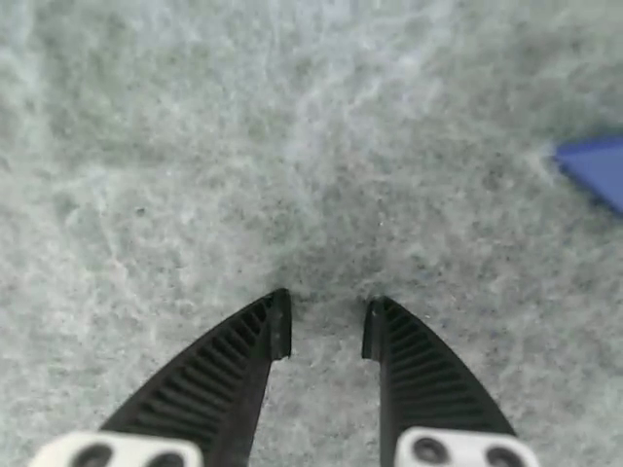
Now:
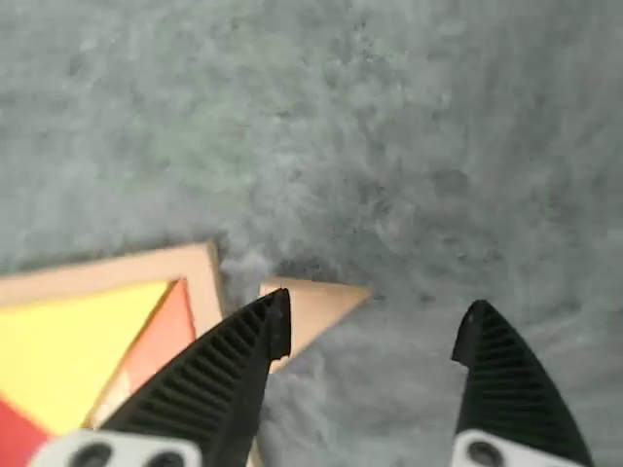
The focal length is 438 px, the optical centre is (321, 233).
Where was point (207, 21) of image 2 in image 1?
out of view
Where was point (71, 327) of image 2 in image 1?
out of view
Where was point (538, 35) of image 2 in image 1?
out of view
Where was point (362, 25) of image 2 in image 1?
out of view
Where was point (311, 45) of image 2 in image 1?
out of view
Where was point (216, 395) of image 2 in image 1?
on the gripper
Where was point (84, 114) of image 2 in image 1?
out of view
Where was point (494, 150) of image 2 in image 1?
out of view
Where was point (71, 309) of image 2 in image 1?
out of view
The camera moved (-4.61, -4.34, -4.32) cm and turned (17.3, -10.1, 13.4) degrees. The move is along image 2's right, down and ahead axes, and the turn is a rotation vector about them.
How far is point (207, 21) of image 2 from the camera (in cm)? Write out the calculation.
Match in image 1: out of view, so can't triangulate
Depth by eye: about 15.2 cm
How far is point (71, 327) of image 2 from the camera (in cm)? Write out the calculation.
Match in image 1: out of view, so can't triangulate
Depth by eye: about 15.0 cm
